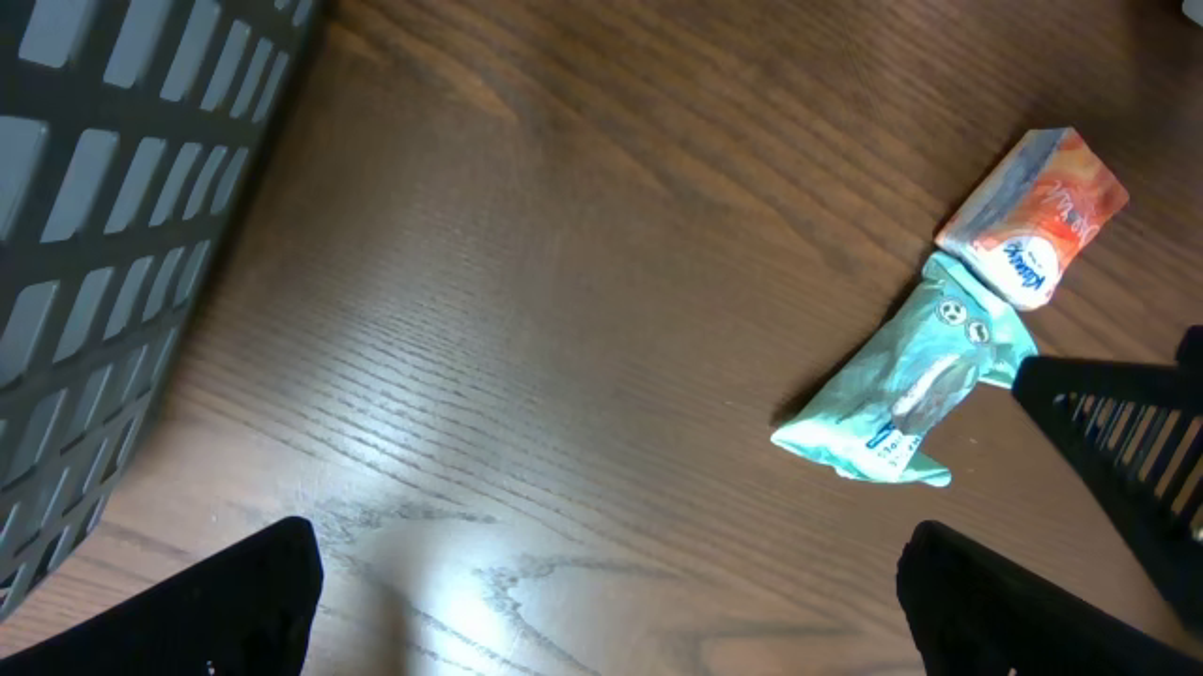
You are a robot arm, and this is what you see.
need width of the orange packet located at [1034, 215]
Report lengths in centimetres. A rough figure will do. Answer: 7
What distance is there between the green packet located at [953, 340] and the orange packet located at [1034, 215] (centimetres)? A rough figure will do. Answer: 7
